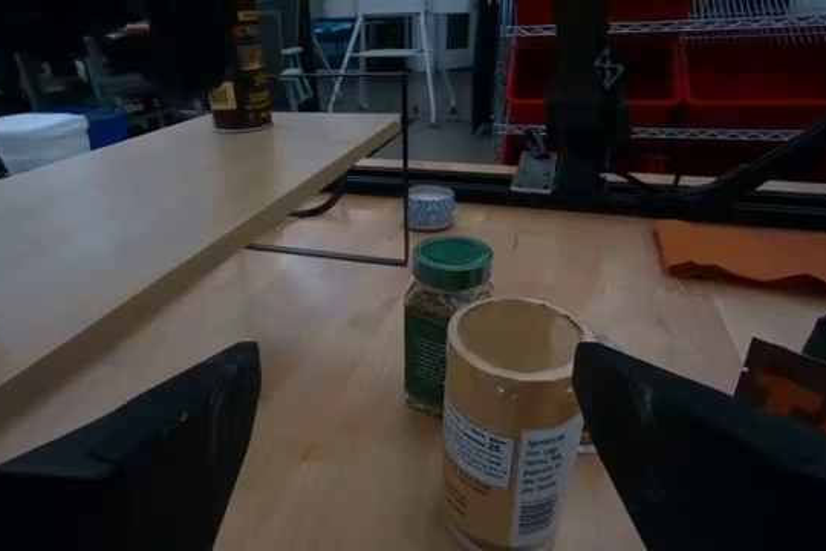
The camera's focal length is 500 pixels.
left or right to line up w/ the open-topped tan canister @ (516, 421)? -> right
What's the image-vertical offset of the open-topped tan canister @ (516, 421) from the gripper's line in the wrist camera? -> down 5.8 cm
What's the camera's distance to the open-topped tan canister @ (516, 421)? -> 18.7 cm
